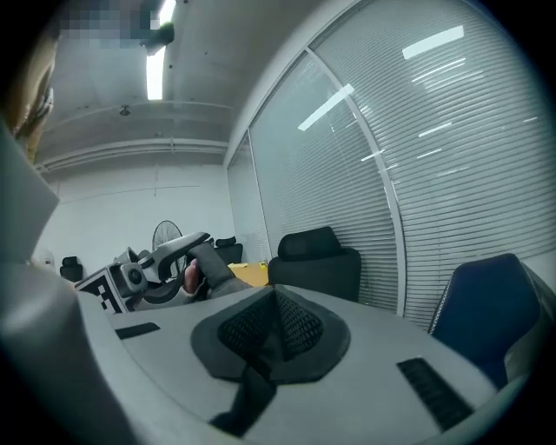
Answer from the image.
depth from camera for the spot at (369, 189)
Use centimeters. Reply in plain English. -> The spot at (369, 189) sits 54.5 cm from the camera.
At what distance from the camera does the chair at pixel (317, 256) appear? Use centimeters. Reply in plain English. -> The chair at pixel (317, 256) appears at a camera distance of 67.7 cm.
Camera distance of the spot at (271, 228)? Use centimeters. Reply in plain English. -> Relative to the camera, the spot at (271, 228) sits at a depth of 123.2 cm.
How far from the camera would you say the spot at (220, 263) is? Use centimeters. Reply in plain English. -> The distance between the lens and the spot at (220, 263) is 18.0 cm.
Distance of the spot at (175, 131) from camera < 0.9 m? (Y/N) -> N.
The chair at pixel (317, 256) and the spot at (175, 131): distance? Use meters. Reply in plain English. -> The spot at (175, 131) lies at a distance from the chair at pixel (317, 256) of about 2.972 m.
